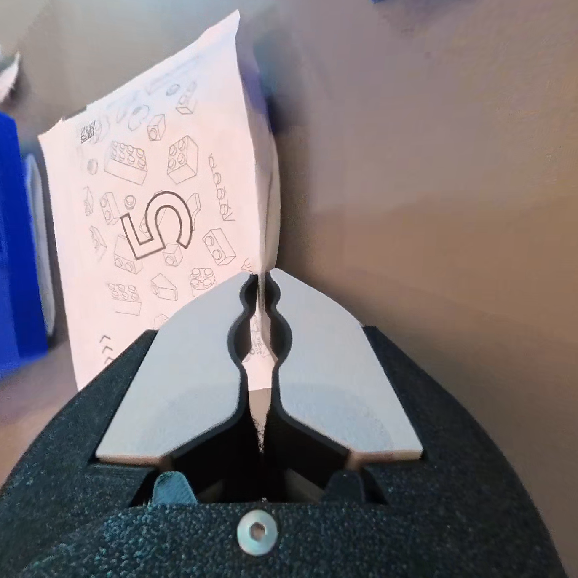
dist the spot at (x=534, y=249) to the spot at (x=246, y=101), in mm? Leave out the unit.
117

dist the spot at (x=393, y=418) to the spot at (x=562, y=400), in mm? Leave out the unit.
71

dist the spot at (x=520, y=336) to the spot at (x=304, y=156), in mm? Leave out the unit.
106

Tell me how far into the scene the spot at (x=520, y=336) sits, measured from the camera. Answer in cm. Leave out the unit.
12

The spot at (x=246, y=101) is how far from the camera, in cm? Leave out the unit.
14

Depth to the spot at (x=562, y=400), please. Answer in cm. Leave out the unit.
11

